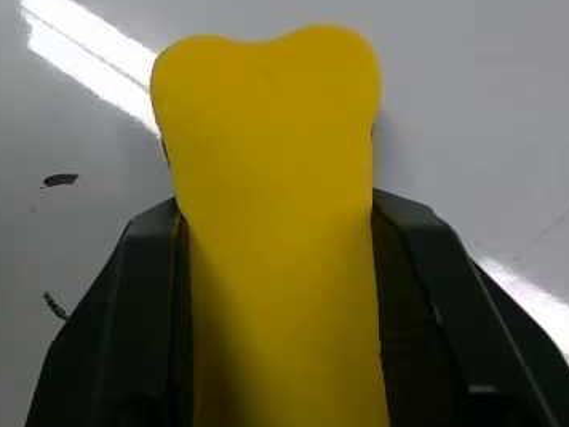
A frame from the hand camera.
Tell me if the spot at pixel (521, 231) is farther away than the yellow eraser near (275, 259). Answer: yes
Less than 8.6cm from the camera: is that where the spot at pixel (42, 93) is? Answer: no
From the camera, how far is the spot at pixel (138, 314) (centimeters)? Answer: about 6.7cm
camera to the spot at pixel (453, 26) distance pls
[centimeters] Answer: about 11.7cm
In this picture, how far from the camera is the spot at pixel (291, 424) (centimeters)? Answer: about 8.8cm
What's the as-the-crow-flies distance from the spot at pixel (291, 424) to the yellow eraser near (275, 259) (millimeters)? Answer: about 22mm
